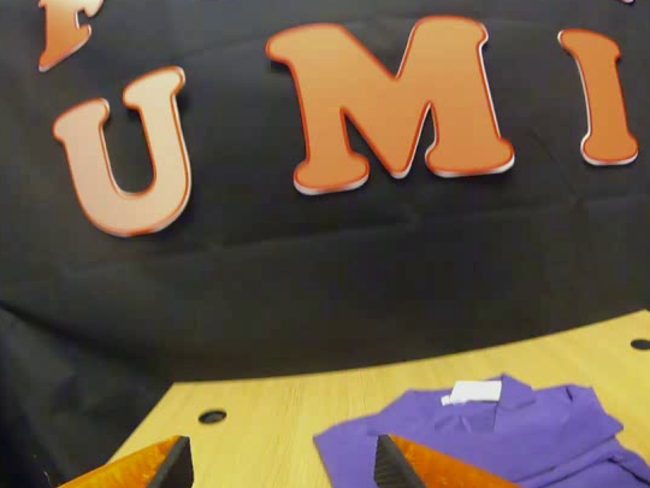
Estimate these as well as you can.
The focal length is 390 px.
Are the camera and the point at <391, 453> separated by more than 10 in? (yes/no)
No.
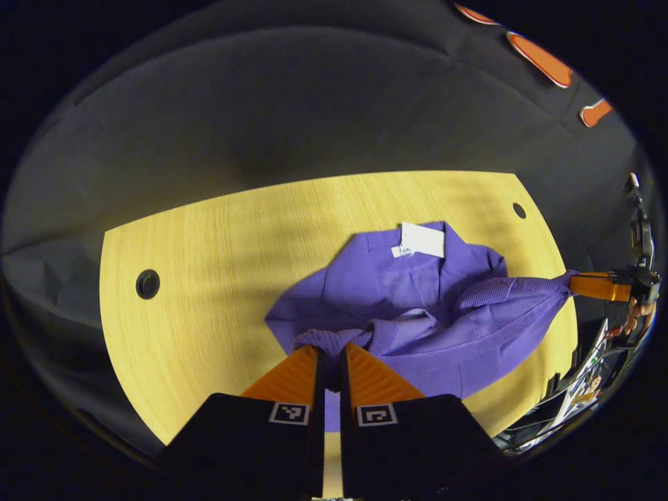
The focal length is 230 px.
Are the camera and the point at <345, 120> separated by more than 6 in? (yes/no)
Yes.
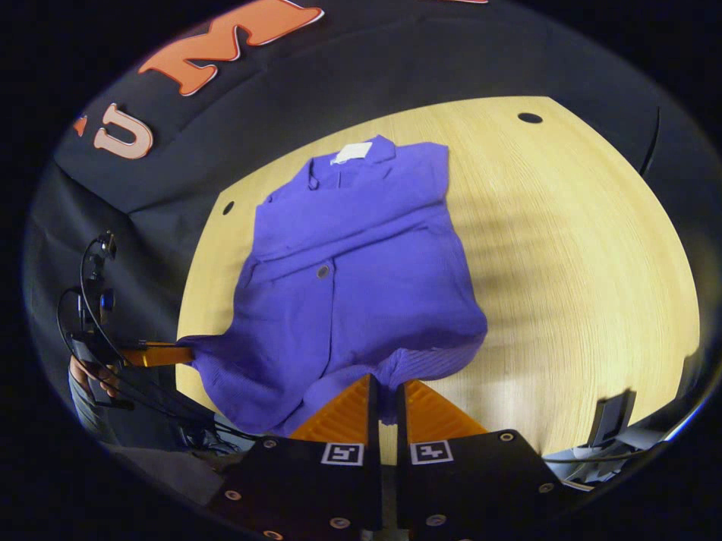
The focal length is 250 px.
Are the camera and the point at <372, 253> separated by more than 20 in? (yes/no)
No.
